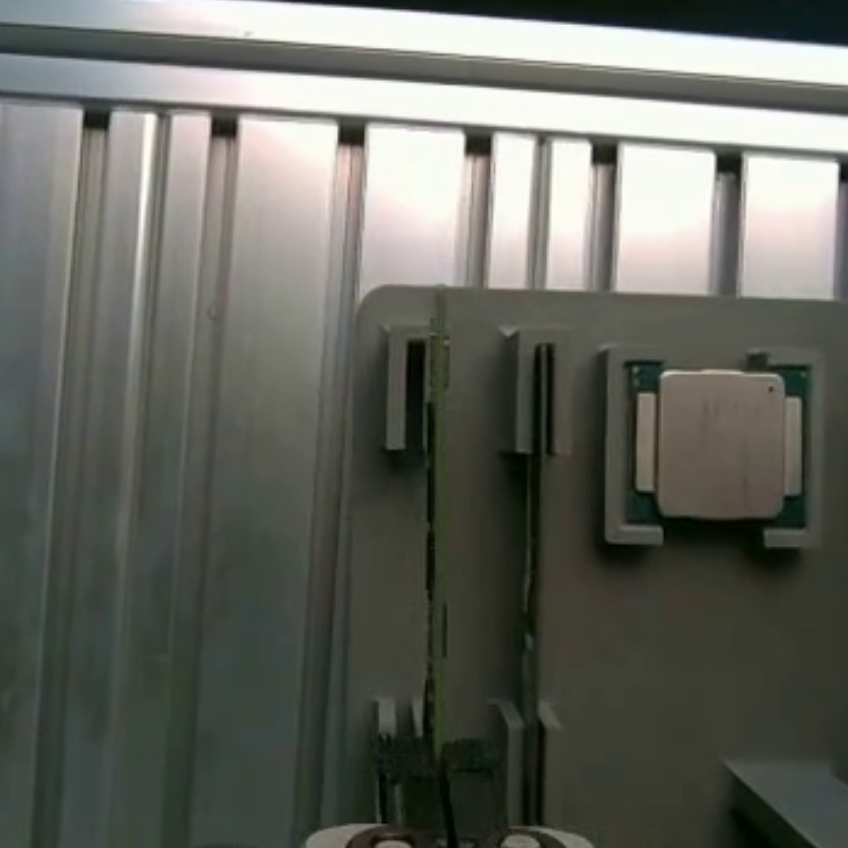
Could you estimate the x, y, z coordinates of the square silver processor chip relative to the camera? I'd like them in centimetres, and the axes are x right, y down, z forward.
(9.4, 0.3, 27.3)
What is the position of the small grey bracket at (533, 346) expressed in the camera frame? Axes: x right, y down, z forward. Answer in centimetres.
(4.0, -1.7, 26.4)
